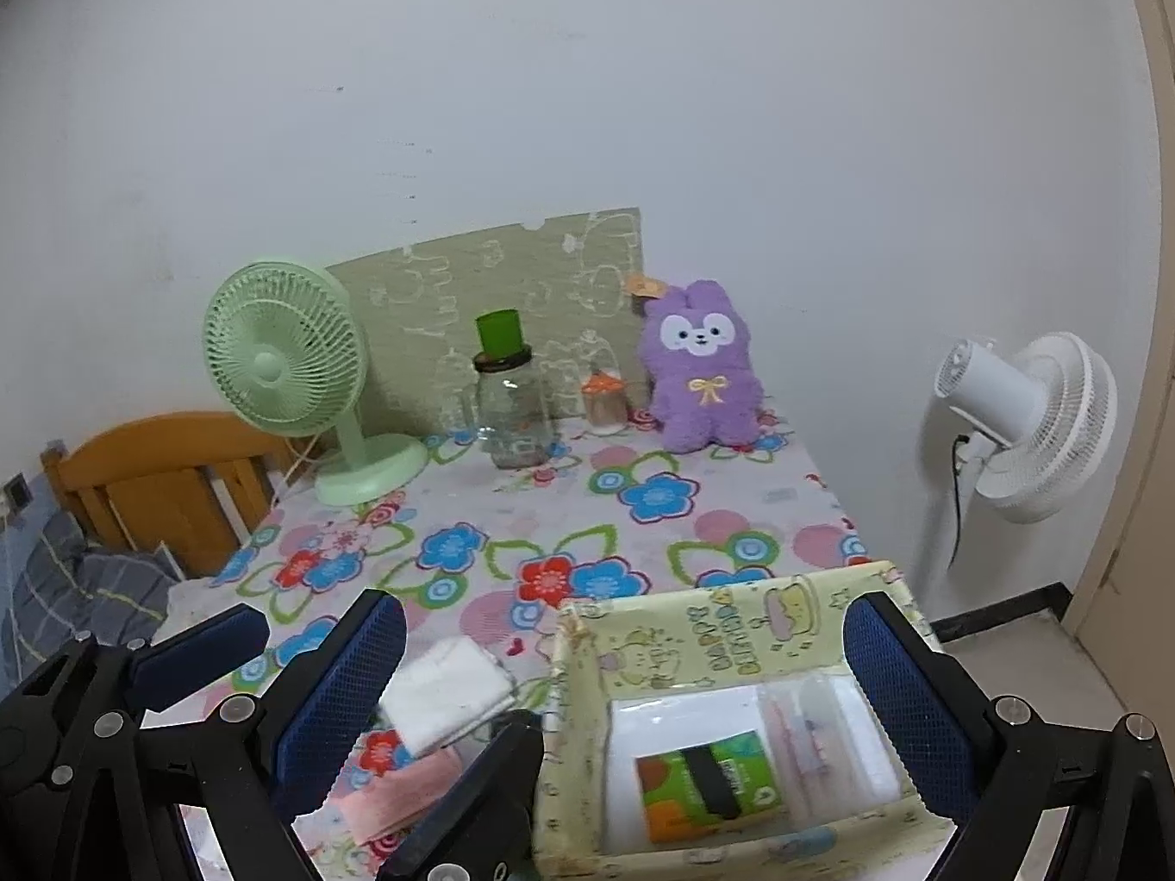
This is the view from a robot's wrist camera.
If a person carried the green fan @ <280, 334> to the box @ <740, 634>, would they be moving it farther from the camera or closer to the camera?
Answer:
closer
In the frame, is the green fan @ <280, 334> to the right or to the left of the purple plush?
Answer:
left
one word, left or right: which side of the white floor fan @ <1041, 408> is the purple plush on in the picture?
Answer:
left
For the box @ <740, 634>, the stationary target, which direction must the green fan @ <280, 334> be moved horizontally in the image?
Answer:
right
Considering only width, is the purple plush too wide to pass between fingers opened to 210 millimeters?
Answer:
no
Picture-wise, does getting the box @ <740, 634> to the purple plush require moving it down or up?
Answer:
up
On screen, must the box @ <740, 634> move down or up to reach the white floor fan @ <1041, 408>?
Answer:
up
